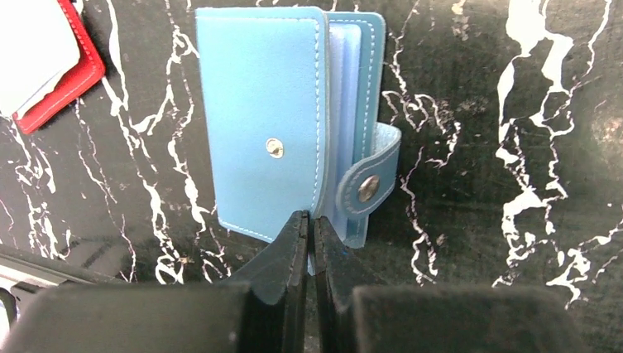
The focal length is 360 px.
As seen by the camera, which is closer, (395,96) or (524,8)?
(524,8)

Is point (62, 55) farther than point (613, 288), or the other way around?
point (62, 55)

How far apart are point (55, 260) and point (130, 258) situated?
10.6 centimetres

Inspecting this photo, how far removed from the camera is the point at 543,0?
0.11 metres

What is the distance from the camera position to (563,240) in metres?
0.14

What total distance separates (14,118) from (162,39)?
0.15 m

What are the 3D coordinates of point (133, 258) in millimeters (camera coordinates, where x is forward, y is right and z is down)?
(263, -131, 61)

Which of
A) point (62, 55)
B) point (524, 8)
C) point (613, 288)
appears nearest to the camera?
point (524, 8)

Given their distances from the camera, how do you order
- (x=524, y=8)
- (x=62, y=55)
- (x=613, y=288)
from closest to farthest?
1. (x=524, y=8)
2. (x=613, y=288)
3. (x=62, y=55)

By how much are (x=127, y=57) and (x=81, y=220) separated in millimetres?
146

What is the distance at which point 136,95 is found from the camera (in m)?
0.20

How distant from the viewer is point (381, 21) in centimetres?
12.8

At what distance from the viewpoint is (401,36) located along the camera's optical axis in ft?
0.45

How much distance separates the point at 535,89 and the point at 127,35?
19.1 centimetres

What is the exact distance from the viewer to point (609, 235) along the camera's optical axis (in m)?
0.13

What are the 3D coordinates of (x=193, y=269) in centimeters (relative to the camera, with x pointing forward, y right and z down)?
(24.0, -8.0, 6.3)

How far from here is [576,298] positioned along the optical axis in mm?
146

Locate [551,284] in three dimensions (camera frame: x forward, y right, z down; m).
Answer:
(0.148, 0.101, 0.046)

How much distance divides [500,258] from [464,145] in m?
0.05

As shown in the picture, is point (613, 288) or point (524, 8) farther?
point (613, 288)

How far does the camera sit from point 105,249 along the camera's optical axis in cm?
27.4

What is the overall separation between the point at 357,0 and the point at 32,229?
330 mm

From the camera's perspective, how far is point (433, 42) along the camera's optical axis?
13.2cm
